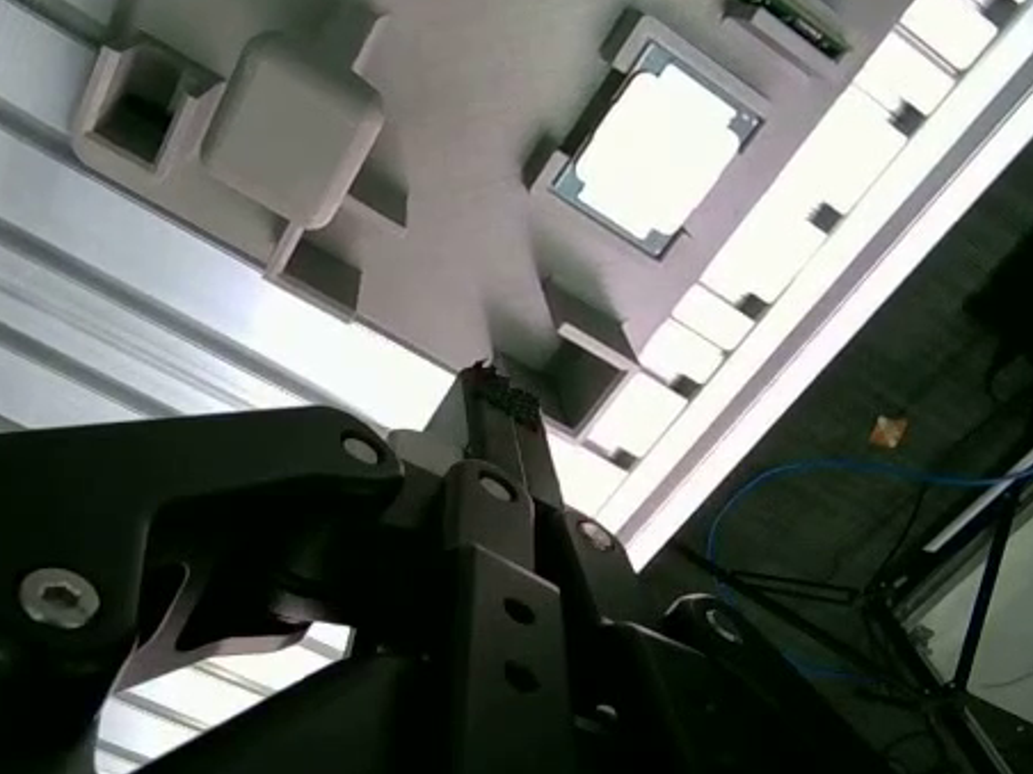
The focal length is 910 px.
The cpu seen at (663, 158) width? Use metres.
0.044 metres.
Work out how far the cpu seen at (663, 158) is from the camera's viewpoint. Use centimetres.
29.4 centimetres.
